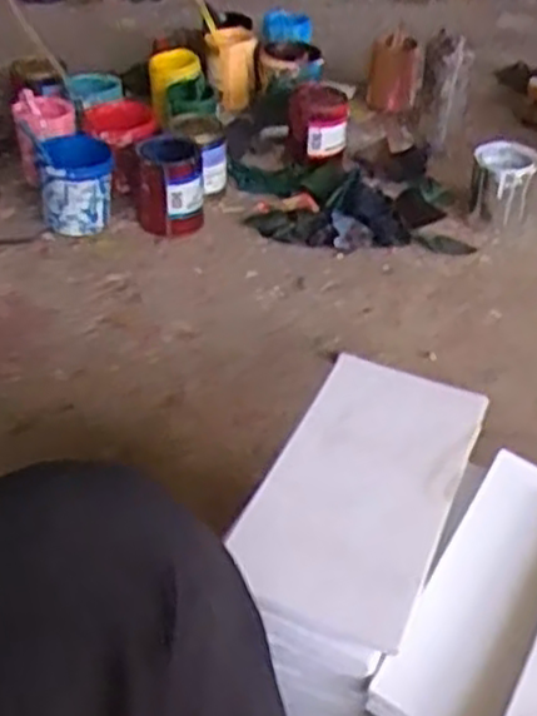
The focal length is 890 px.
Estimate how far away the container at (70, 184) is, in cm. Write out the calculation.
Edge pixels: (75, 132), (75, 237)
Physical size ≈ 17.7 cm
Size in the image = 237 - 132 = 105 px
Distance = focal length * physical size / size in the image = 890 * 17.7 / 105 = 150.0 cm
